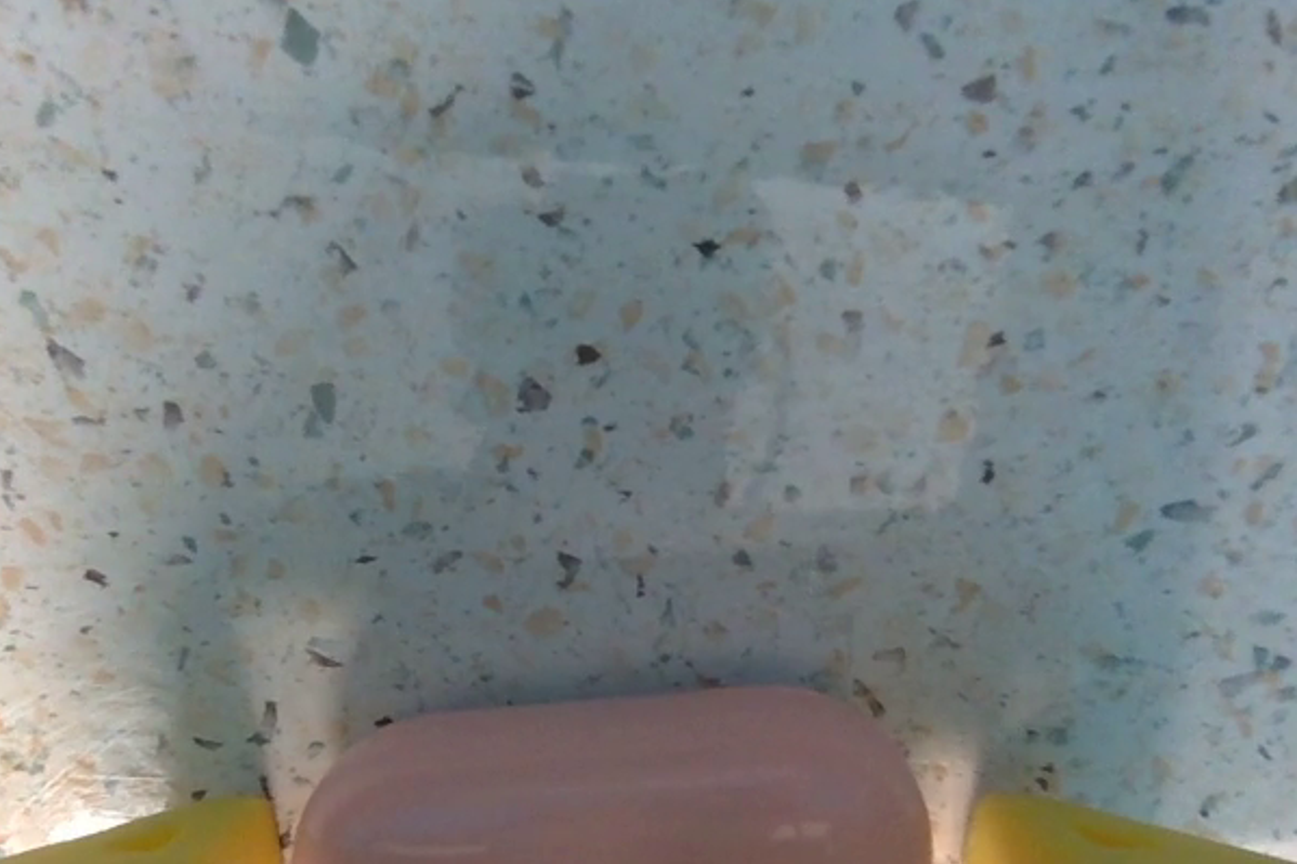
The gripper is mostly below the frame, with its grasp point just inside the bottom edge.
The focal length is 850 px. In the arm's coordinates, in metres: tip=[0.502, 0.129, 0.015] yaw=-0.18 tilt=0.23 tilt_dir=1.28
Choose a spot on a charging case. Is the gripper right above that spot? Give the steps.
Charging case: at (616, 860)
Spot straight below the gripper: (619, 836)
Gap right in the image ≈ -0.001 m
Gap up in the image ≈ 0.011 m (as if seen from straight overhead; perspective puts the point's pixel below the landing spot)
Image right, in the arm's axes = (cos(yaw), sin(yaw)) = (cos(-0.18), sin(-0.18)) = (0.984, -0.179)
Image up, in the arm's axes = (-sin(yaw), cos(yaw)) = (0.179, 0.984)
Move = gap right * image right + gap up * image up = -0.001 * (0.984, -0.179) + 0.011 * (0.179, 0.984) = (0.001, 0.011) m
Goal = tip + move = (0.502, 0.129) + (0.001, 0.011) = (0.503, 0.140) m
Distance to move = sqrt(0.001^2 + 0.011^2) = 0.011 m
Lined up (within 0.02 m)? 0.011 < 0.02, so yes
